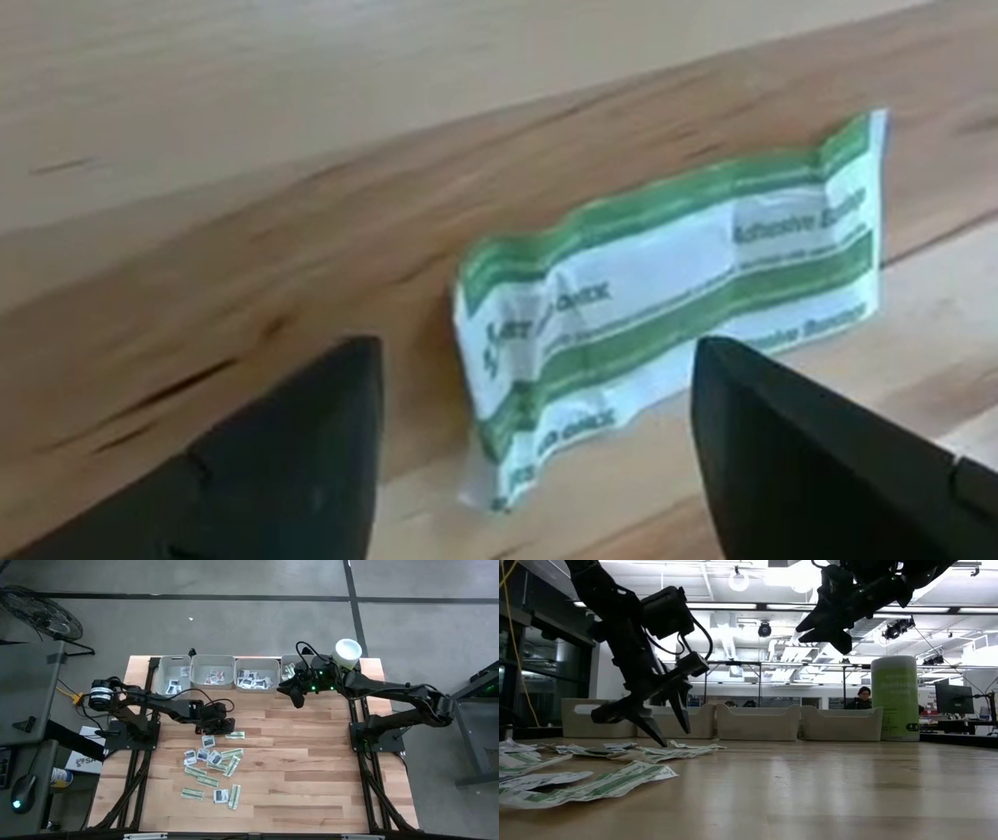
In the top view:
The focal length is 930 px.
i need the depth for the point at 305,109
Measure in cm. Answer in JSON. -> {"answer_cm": 8.4}
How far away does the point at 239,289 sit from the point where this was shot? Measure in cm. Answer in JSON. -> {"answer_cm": 8.6}
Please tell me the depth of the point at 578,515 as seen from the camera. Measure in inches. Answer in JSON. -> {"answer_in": 4.9}
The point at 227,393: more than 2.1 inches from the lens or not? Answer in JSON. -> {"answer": true}
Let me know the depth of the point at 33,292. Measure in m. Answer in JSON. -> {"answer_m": 0.071}
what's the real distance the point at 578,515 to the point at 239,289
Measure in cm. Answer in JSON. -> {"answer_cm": 6.0}
